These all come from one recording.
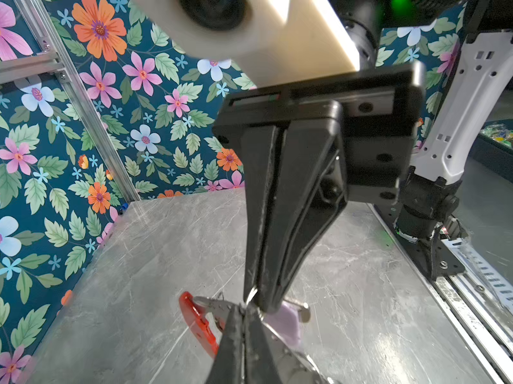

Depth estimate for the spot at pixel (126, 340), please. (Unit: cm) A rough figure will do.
37
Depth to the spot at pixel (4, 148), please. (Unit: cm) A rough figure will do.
38
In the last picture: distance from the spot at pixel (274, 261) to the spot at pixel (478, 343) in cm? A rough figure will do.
44
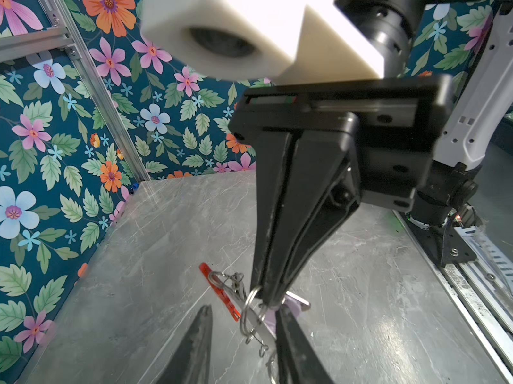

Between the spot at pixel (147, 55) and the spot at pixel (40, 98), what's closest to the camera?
spot at pixel (40, 98)
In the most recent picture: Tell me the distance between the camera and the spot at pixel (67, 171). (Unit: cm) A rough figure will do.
48
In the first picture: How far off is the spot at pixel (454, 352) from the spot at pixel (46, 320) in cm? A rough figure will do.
72
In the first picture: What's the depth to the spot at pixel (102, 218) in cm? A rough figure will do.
60
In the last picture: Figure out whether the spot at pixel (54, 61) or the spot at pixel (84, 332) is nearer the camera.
spot at pixel (84, 332)
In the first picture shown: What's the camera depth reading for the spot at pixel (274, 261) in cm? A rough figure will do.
9
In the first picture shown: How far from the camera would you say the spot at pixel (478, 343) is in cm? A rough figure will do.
34
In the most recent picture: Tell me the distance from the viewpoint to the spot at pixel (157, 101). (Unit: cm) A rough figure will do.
62
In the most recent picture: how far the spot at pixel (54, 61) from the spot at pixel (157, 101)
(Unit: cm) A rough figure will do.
23
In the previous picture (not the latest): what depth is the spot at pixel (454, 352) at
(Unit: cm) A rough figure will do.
33
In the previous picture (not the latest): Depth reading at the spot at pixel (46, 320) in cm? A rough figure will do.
41
